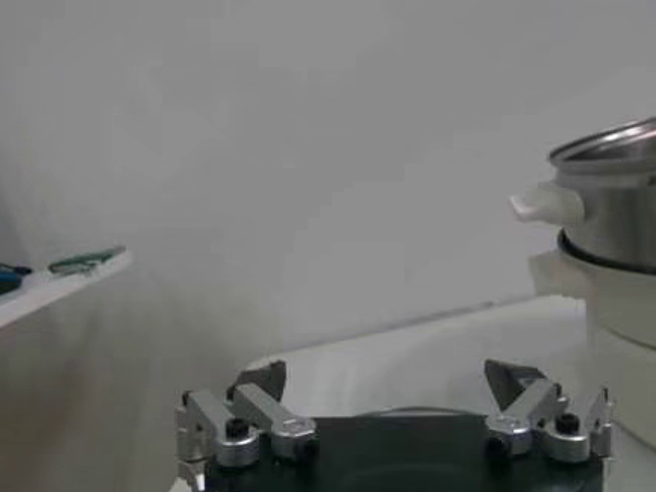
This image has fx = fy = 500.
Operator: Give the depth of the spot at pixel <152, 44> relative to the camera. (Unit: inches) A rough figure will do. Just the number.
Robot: 27
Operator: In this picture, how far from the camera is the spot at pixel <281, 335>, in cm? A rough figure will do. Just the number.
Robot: 74
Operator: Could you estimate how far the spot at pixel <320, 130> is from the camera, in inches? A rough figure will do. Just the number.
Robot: 26
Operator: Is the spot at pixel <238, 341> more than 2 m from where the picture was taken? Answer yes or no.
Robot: no
